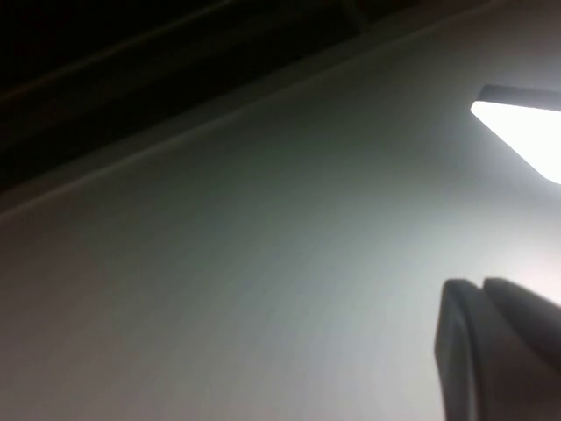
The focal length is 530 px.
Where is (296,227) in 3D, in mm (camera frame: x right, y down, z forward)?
(48, 23, 1066)

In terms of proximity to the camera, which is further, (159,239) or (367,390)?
(159,239)

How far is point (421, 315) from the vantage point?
3.007 feet

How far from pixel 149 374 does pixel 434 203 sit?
624 millimetres

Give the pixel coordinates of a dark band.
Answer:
[131,78]

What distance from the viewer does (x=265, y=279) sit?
101.6 centimetres

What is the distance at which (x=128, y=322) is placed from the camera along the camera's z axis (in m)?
1.03

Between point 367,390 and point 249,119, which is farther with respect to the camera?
point 249,119

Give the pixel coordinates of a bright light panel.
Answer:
[527,132]

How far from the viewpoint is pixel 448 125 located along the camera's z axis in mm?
1131

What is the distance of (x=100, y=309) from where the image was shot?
1059mm

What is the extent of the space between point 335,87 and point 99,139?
2.516ft

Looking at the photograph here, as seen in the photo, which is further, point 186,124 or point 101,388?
point 186,124

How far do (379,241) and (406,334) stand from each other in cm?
18.6

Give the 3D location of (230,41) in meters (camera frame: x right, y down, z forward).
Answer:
(-0.140, -0.580, 1.758)

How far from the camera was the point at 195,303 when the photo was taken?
101.9cm

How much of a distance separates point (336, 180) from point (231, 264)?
283 mm

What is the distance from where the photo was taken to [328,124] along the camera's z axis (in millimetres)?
1217

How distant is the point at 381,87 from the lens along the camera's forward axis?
1.25 meters
